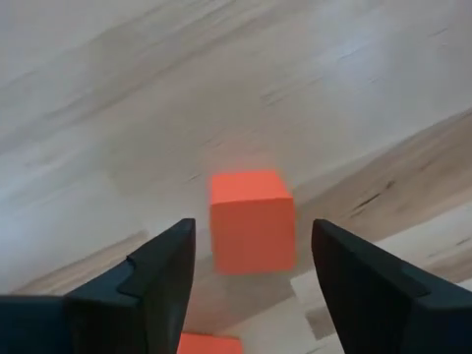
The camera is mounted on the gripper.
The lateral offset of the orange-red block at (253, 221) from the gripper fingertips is 0.2 centimeters to the left.
